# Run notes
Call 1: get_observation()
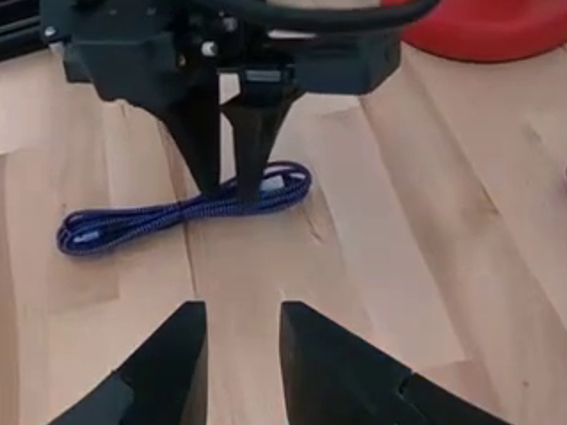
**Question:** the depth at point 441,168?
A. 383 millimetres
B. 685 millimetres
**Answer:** A. 383 millimetres

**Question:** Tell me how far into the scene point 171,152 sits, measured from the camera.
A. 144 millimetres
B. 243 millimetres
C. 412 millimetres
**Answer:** C. 412 millimetres

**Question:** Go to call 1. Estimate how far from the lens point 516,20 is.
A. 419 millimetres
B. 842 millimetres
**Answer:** A. 419 millimetres

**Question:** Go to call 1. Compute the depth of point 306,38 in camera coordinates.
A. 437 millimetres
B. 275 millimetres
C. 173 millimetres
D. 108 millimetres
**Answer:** B. 275 millimetres

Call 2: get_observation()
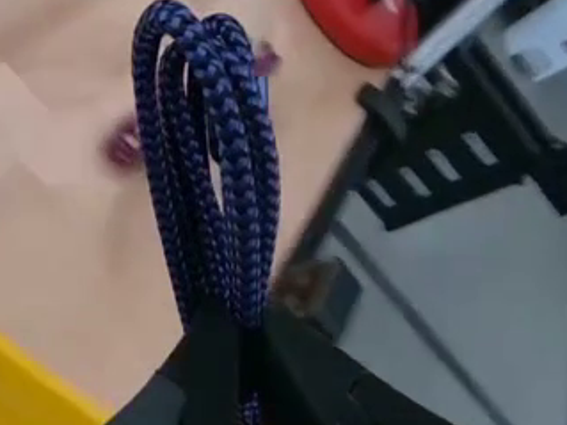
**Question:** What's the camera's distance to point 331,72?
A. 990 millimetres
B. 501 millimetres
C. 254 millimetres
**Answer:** B. 501 millimetres

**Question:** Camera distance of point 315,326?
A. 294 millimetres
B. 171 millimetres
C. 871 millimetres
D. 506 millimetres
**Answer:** A. 294 millimetres

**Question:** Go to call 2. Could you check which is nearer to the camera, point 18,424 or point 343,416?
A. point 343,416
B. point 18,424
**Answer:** A. point 343,416

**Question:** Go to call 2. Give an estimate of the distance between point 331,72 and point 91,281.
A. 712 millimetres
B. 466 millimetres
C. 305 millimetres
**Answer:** C. 305 millimetres

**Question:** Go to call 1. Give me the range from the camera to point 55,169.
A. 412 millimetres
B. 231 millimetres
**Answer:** A. 412 millimetres

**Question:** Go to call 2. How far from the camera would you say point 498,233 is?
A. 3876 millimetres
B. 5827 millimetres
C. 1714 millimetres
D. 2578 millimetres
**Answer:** D. 2578 millimetres

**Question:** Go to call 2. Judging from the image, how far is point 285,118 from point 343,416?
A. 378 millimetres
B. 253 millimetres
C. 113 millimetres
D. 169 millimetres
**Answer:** A. 378 millimetres

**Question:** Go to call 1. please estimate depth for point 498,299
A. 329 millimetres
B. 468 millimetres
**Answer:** A. 329 millimetres

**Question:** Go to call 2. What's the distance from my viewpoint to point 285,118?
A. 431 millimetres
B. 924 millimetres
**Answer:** A. 431 millimetres

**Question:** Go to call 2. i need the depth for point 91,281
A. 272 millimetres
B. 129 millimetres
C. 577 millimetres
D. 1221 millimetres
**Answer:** A. 272 millimetres

